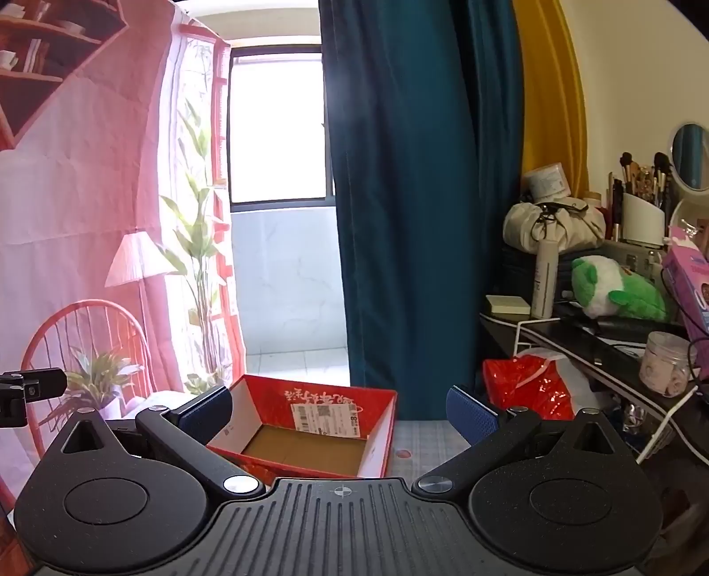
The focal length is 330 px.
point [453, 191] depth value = 53.6 centimetres.
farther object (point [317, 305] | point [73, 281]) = Point [317, 305].
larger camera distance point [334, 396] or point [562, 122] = Point [562, 122].
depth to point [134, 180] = 68.0 centimetres.
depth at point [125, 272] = 69.4 centimetres.
